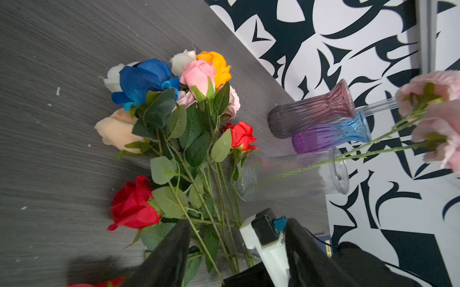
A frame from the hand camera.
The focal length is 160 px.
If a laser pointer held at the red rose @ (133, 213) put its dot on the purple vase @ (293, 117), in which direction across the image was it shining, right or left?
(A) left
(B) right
B

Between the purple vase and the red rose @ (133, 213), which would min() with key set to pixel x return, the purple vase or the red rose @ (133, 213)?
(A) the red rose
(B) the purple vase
A

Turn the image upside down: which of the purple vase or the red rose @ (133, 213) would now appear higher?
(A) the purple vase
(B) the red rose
B

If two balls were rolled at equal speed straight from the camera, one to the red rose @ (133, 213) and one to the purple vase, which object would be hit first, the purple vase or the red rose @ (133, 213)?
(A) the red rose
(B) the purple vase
A

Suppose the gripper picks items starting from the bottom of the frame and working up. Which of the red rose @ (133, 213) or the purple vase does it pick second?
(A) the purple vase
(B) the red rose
A

